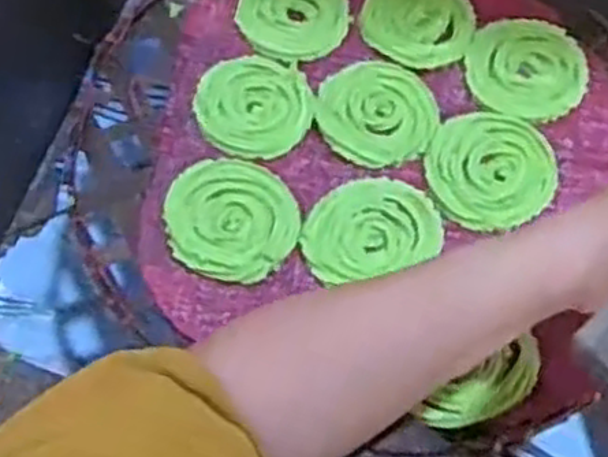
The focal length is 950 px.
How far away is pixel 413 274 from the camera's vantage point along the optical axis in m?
0.434

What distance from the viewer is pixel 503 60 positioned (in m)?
0.639

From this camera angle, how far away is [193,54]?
2.075 feet

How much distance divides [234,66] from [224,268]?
15.5 centimetres

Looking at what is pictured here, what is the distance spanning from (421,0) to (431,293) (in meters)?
0.296

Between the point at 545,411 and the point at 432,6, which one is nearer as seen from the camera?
the point at 545,411

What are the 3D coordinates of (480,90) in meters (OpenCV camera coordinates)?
(0.117, -0.091, 0.631)

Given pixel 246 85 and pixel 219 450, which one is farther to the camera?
pixel 246 85

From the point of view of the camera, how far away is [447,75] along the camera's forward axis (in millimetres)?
639

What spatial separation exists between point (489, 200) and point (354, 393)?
0.211 meters

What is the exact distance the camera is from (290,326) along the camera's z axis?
439 mm

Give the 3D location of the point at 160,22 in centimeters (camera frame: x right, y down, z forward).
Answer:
(-9.9, -14.2, 65.1)

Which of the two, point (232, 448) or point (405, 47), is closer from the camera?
point (232, 448)

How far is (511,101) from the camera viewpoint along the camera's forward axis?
0.628m

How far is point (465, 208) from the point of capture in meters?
0.588

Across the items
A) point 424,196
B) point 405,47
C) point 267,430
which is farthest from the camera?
point 405,47

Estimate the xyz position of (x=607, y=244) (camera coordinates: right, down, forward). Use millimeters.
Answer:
(130, 7, 405)

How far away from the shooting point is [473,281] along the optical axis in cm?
42.3

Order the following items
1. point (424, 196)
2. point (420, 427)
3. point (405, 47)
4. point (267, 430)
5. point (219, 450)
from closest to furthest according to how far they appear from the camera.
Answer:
point (219, 450), point (267, 430), point (420, 427), point (424, 196), point (405, 47)

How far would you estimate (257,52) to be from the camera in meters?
0.636

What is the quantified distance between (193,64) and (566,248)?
30.9cm

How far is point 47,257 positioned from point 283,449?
1.374 ft

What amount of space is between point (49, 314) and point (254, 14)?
0.298 metres
